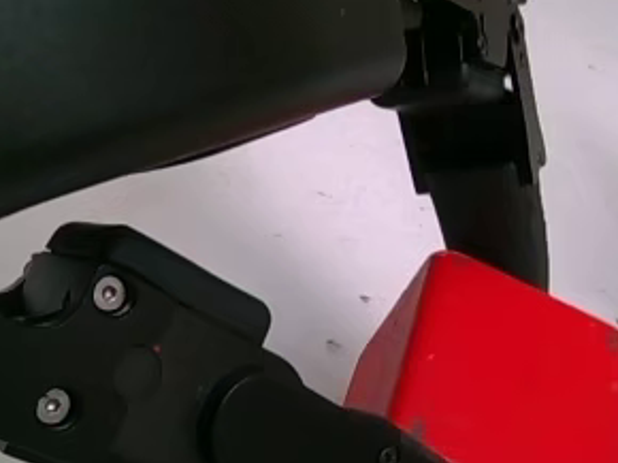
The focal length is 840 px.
What's farther from the viewpoint: pixel x=163, y=212 or pixel x=373, y=190?
Answer: pixel x=373, y=190
Given pixel x=570, y=101 and pixel x=425, y=419, return the one closer to the camera.
Answer: pixel x=425, y=419
Need depth of pixel x=331, y=325 from the camera. In centimetres, please. No need to be exact. Just the number.
Answer: 22
